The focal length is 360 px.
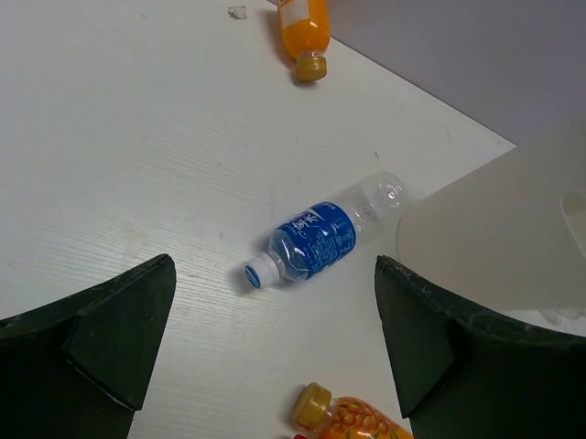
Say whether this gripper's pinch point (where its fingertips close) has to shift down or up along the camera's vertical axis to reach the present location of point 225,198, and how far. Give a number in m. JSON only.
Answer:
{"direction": "up", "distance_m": 0.044}

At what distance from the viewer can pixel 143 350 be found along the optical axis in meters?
0.118

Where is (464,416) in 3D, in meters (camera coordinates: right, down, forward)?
(0.038, 0.041, 0.075)

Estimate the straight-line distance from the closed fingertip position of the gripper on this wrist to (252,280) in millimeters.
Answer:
199

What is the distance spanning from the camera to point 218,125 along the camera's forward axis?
0.409 m

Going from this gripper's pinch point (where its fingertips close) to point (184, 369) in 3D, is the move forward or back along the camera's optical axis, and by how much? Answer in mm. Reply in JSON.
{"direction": "forward", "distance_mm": 171}

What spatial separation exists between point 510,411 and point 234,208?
0.343 meters

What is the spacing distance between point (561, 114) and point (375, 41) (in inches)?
13.60

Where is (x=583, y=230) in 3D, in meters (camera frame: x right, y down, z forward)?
(0.229, 0.005, 0.274)

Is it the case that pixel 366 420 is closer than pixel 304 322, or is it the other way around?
pixel 366 420

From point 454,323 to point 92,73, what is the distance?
0.407 metres

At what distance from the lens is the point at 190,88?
1.336ft

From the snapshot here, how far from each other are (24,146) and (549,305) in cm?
50.3

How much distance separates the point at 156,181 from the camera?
1.177ft

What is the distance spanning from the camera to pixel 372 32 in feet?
1.697

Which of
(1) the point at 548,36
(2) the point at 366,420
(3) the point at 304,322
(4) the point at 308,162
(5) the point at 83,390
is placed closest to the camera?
(5) the point at 83,390

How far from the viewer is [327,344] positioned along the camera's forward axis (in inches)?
15.26

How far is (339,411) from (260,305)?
0.123m

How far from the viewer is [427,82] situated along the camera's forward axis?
0.581 meters

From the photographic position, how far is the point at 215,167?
1.285 feet

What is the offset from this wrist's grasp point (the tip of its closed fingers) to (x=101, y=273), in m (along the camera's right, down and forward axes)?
(-0.157, 0.027, 0.164)

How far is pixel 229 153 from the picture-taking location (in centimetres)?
40.4

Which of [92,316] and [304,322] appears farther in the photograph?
[304,322]

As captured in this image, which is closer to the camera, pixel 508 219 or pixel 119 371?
pixel 119 371

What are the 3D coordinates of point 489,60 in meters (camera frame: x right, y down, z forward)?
(0.301, -0.241, 0.527)

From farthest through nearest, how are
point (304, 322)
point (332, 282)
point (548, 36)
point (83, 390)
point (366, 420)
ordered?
point (548, 36) → point (332, 282) → point (304, 322) → point (366, 420) → point (83, 390)

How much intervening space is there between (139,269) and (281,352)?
268 mm
